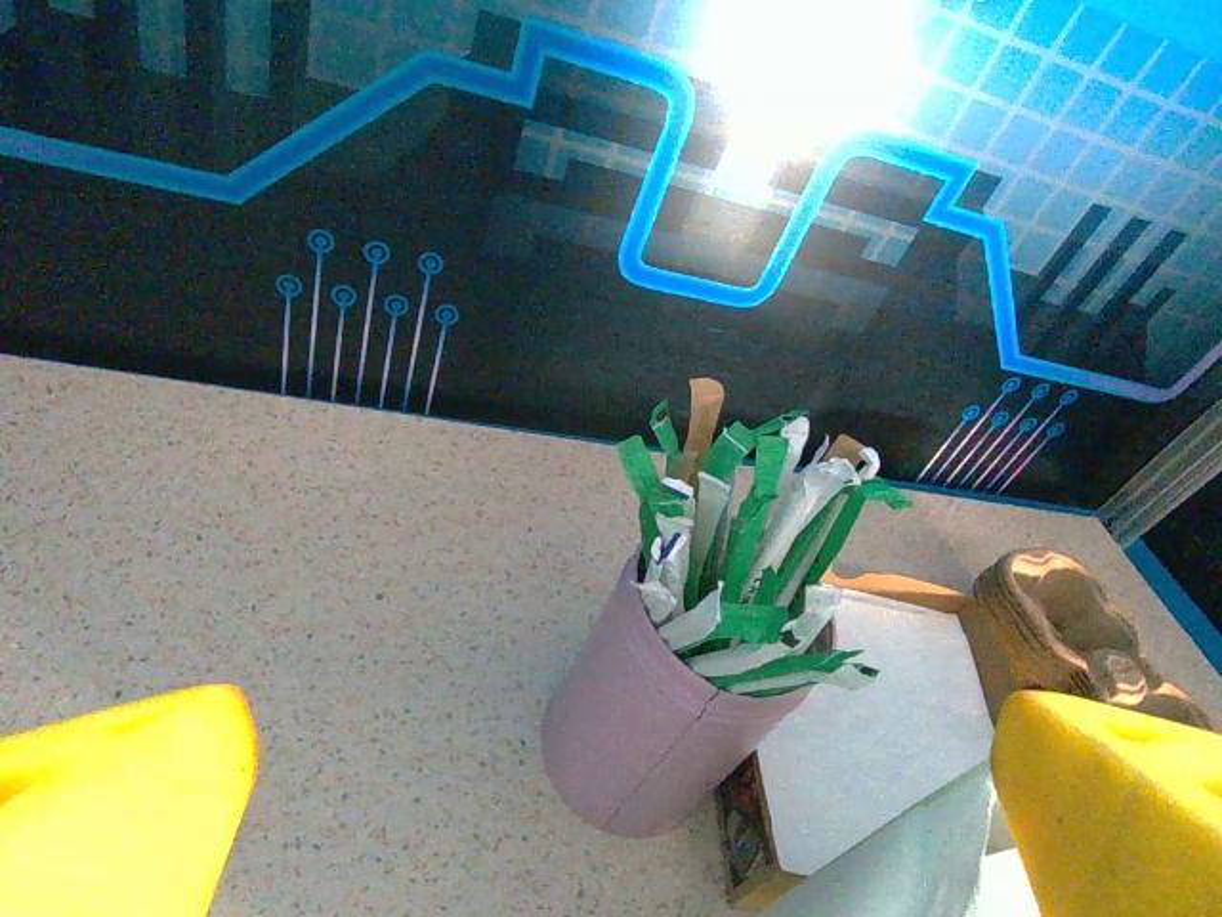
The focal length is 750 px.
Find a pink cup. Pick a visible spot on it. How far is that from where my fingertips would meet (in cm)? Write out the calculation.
Where the fingertips would meet: pixel (620, 730), depth ~ 9.3 cm
Pink cup: pixel (642, 736), depth ~ 34.2 cm
Ahead = object depth - fingertip depth = 34.2 - 9.3 = 24.9 cm
Right of the fingertips ~ 1.3 cm
Down from the fingertips ~ 9.5 cm
Straight-line distance = sqrt(ahead**2 + right**2 + down**2) = sqrt(24.9**2 + 1.3**2 + 9.5**2) = 26.7 cm
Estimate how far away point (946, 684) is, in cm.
50.8
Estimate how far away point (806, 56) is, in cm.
46.5
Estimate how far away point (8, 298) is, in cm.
49.6
